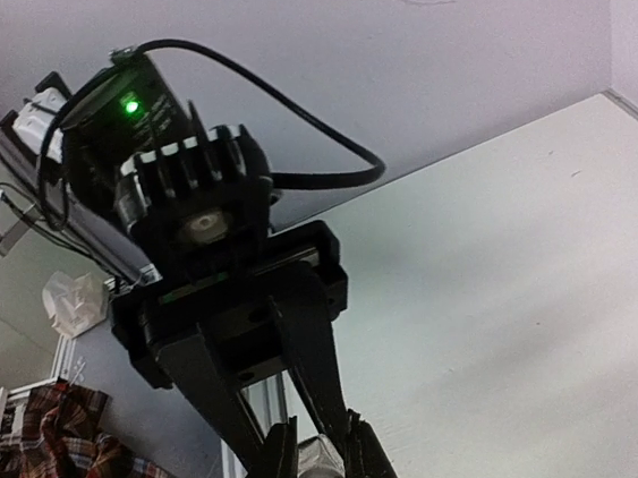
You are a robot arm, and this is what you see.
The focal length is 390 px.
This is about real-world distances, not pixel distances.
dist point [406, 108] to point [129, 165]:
58.0 cm
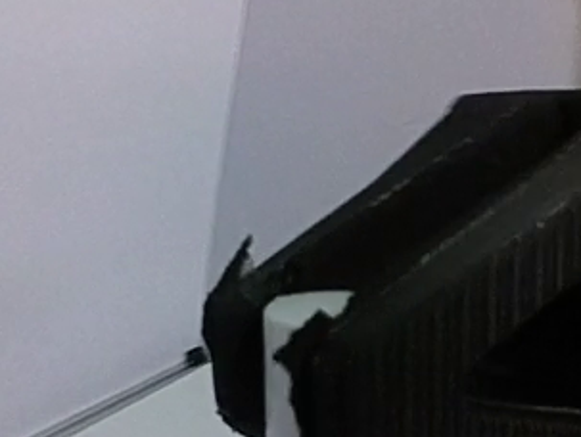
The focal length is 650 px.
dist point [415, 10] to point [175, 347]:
54.4 cm
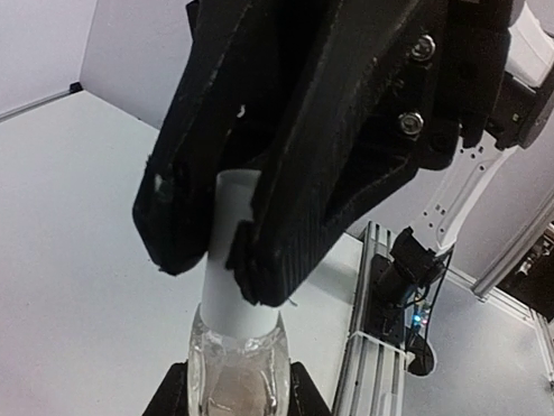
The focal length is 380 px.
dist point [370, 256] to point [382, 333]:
19.2 cm
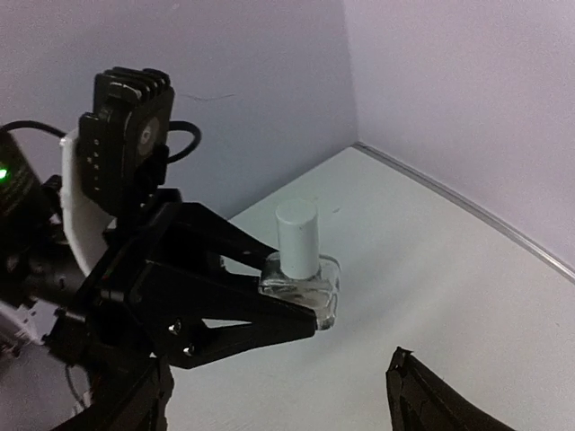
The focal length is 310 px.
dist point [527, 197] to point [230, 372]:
62.0 cm
